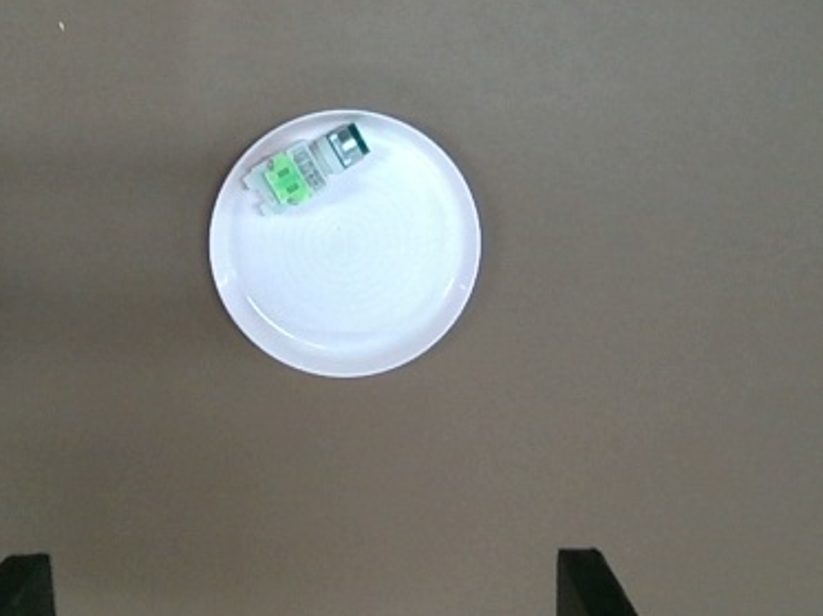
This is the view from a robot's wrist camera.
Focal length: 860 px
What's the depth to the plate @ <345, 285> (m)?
Approximately 0.603 metres.

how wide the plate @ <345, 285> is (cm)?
The plate @ <345, 285>: about 18.4 centimetres.

